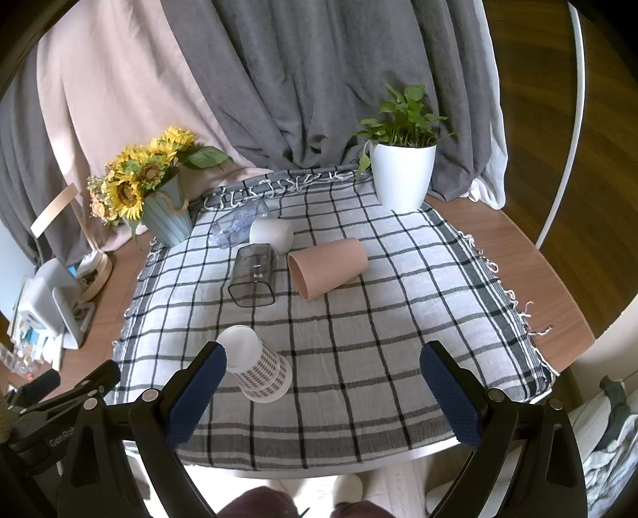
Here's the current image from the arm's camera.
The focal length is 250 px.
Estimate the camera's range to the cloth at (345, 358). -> About 30 centimeters
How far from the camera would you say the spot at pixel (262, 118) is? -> About 47 centimeters
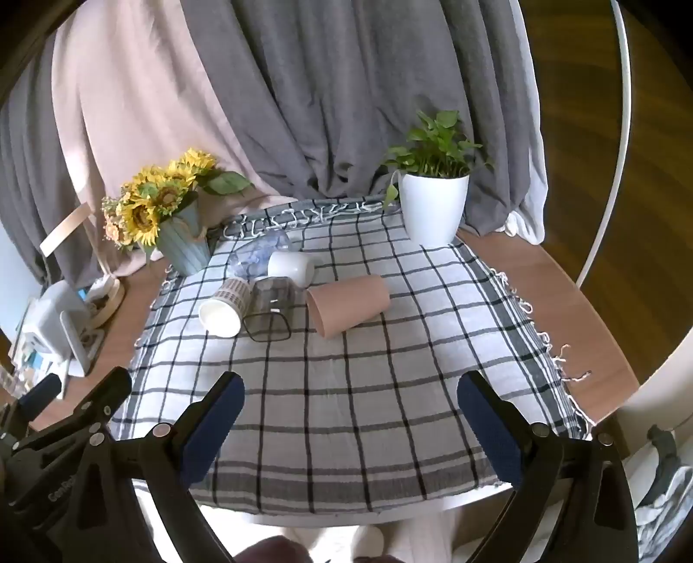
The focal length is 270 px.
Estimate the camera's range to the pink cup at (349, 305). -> About 35 centimeters
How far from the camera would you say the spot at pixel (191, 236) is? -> About 50 centimeters
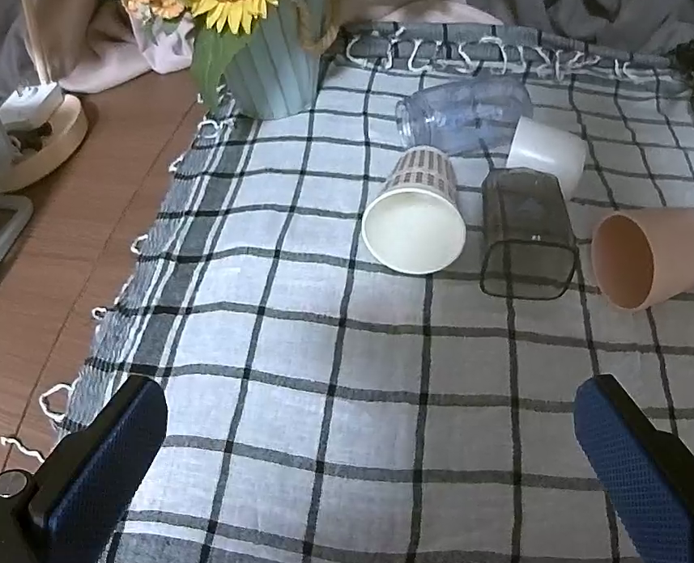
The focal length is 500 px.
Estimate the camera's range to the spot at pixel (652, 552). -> About 7 centimeters
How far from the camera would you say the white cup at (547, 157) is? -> About 37 centimeters
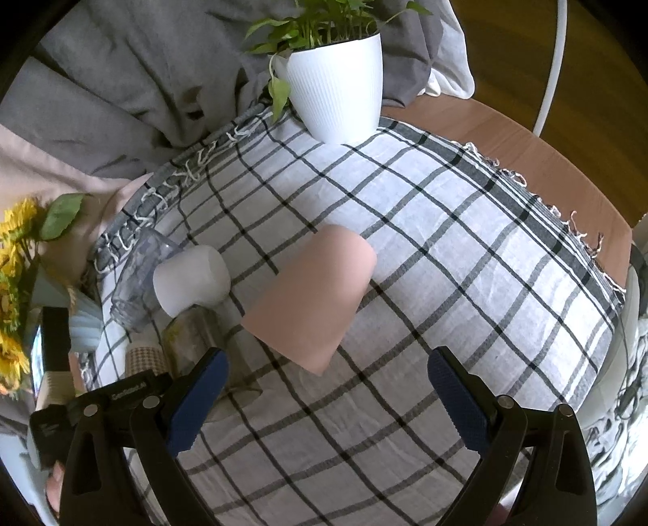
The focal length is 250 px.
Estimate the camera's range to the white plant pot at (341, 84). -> About 22 centimeters
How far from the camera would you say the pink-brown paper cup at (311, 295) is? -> About 17 centimeters
